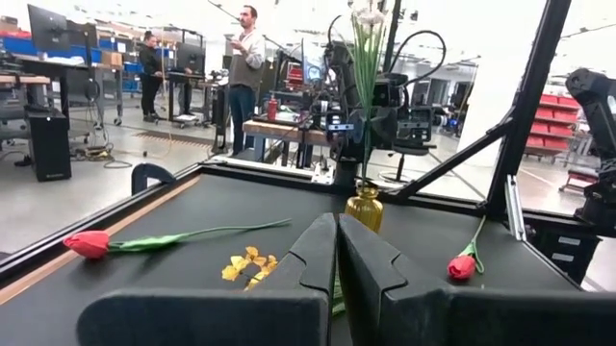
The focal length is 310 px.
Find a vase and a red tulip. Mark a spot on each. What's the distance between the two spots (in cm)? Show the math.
Vase: pixel (364, 207), depth ~ 50.4 cm
Red tulip: pixel (89, 243), depth ~ 40.3 cm
Gap in the image plane ~ 37.7 cm
Depth gap = 50.4 - 40.3 = 10.1 cm
Distance = sqrt(gap in the image plane**2 + depth gap**2) = sqrt(37.7**2 + 10.1**2) = 39.0 cm
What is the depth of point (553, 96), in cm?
457.1
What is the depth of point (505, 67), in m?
3.95
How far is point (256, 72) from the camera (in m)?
3.35
